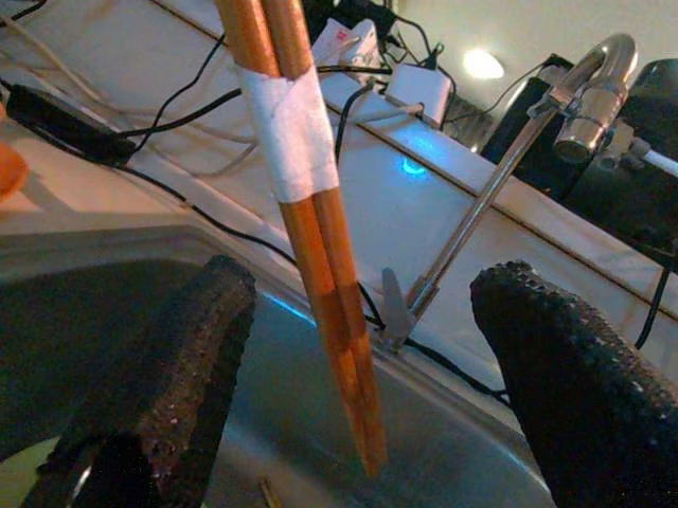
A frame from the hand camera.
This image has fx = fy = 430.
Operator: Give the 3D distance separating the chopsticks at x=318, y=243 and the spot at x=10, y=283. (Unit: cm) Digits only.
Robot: 23.1
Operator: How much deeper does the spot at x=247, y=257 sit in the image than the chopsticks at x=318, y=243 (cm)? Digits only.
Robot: 39.3
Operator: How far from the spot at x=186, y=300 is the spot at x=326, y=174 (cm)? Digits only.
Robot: 3.5
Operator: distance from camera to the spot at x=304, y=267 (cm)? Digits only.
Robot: 9.2
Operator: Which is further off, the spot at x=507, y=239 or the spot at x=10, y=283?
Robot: spot at x=507, y=239
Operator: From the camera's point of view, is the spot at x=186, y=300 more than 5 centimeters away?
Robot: Yes
